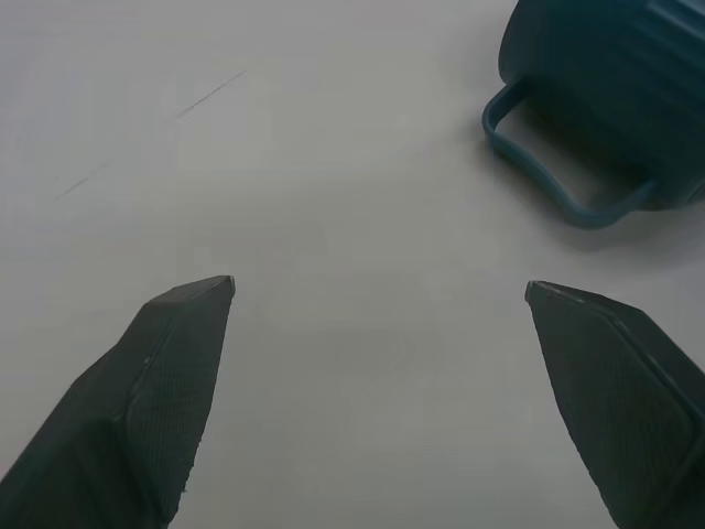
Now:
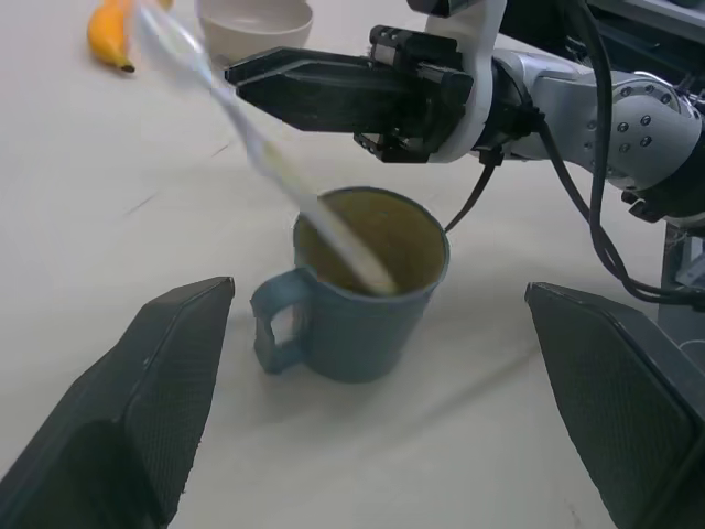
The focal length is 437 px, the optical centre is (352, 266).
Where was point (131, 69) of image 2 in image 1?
out of view
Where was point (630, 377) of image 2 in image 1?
on the gripper
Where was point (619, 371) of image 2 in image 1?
on the gripper
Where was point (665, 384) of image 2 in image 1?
on the gripper
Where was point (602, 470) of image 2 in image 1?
on the gripper
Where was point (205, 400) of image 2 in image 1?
on the gripper
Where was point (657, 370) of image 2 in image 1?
on the gripper
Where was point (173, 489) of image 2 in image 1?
on the gripper
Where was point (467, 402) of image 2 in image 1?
out of view
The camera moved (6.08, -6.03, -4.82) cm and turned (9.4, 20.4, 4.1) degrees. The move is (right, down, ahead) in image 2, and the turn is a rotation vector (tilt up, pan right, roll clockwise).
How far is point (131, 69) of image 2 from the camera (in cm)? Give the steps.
Match in image 1: out of view, so can't triangulate
Depth by eye ≈ 43.9 cm
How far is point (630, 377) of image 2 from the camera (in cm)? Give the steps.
Match in image 1: it moves with the camera, so can't triangulate
Depth by eye ≈ 6.6 cm
